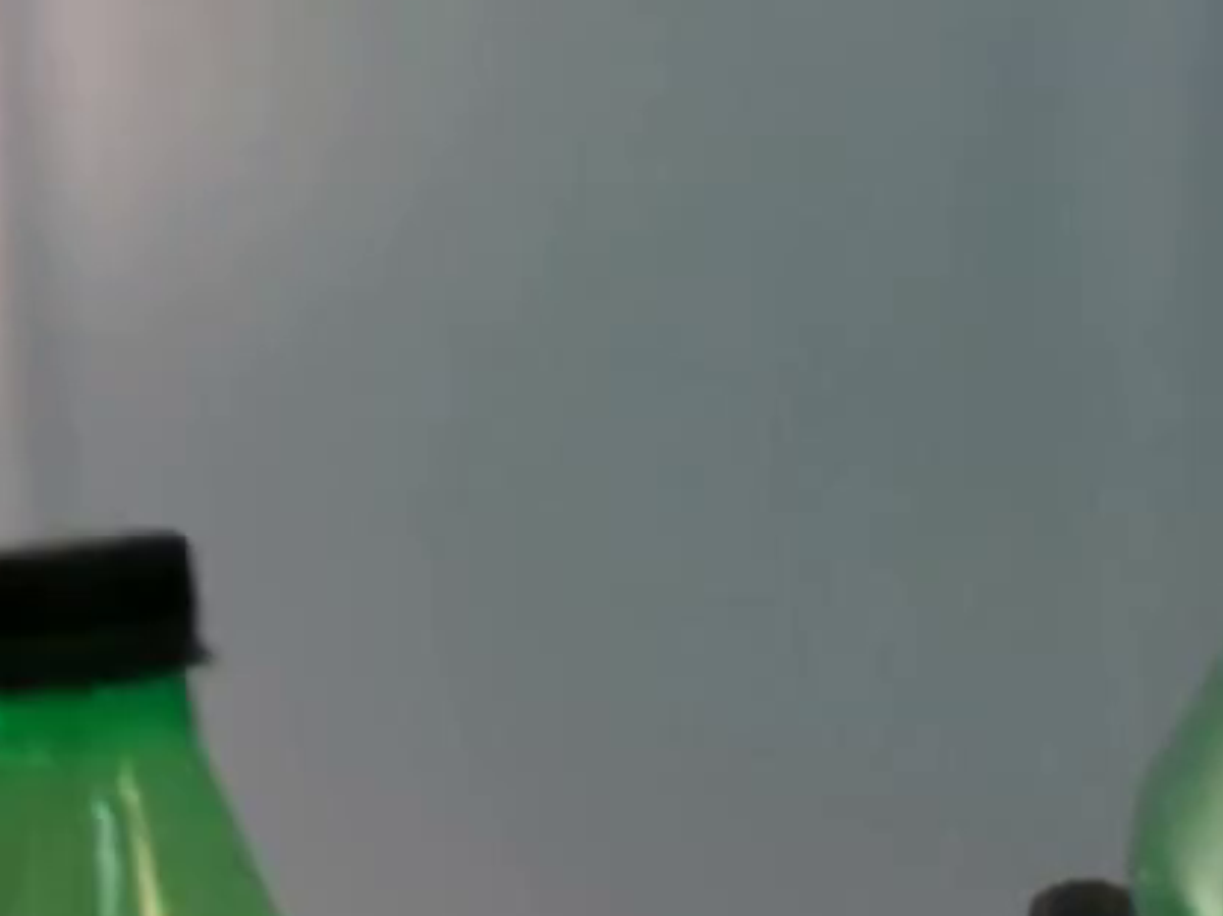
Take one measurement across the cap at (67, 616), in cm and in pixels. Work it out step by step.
True size: about 1.8 cm
Opposite edges: (58, 542), (76, 689)
Apparent size = sqrt((76 - 58)^2 + (689 - 542)^2) = 148 px
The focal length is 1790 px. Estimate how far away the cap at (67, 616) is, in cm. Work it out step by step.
Depth = focal length * true size / apparent size = 1790 * 1.8 / 148 = 21.8 cm
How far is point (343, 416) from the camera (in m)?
0.423
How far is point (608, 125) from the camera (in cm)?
40.0
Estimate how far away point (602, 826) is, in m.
0.412
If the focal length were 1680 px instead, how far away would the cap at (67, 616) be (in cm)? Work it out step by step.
Depth = focal length * true size / apparent size = 1680 * 1.8 / 148 = 20.4 cm
